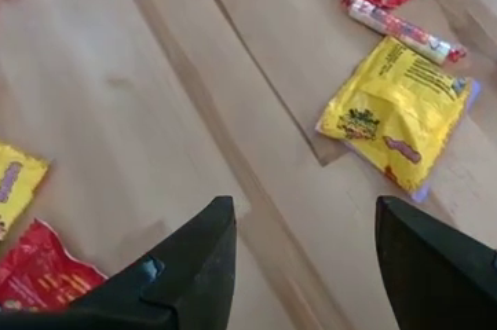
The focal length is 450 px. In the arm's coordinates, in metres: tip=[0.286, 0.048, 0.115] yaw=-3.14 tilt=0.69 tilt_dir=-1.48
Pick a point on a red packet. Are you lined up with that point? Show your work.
Red packet: pixel (39, 278)
Spot straight below the gripper: (313, 261)
Gap right in the image ~ -0.135 m
Gap up in the image ~ -0.009 m
Image right, in the arm's axes = (cos(yaw), sin(yaw)) = (cos(-3.14), sin(-3.14)) = (-1.000, -0.002)
Image up, in the arm's axes = (-sin(yaw), cos(yaw)) = (0.002, -1.000)
Move = gap right * image right + gap up * image up = -0.135 * (-1.000, -0.002) + (-0.009) * (0.002, -1.000) = (0.135, 0.009) m
New position = tip + move = (0.286, 0.048) + (0.135, 0.009) = (0.421, 0.057) m
Distance to move = sqrt(0.135**2 + 0.009**2) = 0.135 m
Lined up (within 0.02 m)? 0.135 >= 0.02, so no
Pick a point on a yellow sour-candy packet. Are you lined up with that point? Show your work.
Yellow sour-candy packet: pixel (397, 107)
Spot straight below the gripper: (313, 261)
Gap right in the image ~ 0.045 m
Gap up in the image ~ 0.077 m
Image right, in the arm's axes = (cos(yaw), sin(yaw)) = (cos(-3.14), sin(-3.14)) = (-1.000, -0.002)
Image up, in the arm's axes = (-sin(yaw), cos(yaw)) = (0.002, -1.000)
Move = gap right * image right + gap up * image up = 0.045 * (-1.000, -0.002) + 0.077 * (0.002, -1.000) = (-0.045, -0.077) m
New position = tip + move = (0.286, 0.048) + (-0.045, -0.077) = (0.241, -0.029) m
Distance to move = sqrt((-0.045)**2 + (-0.077)**2) = 0.089 m
Lined up (within 0.02 m)? 0.089 >= 0.02, so no
